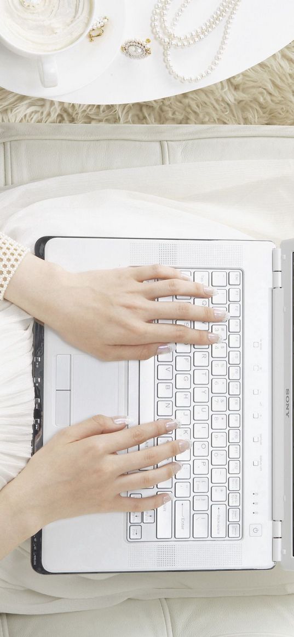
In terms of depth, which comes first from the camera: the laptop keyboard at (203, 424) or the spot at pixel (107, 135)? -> the laptop keyboard at (203, 424)
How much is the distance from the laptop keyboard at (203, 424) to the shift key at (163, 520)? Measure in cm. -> 11.2cm
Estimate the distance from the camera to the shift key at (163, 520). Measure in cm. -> 79.9cm
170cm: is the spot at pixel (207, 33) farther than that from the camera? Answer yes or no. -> no
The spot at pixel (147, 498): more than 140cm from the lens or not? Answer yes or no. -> no
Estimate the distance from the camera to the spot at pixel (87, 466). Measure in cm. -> 79.1cm
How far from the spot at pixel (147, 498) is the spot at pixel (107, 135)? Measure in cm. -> 46.4cm
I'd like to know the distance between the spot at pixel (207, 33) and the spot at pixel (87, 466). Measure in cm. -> 50.4cm
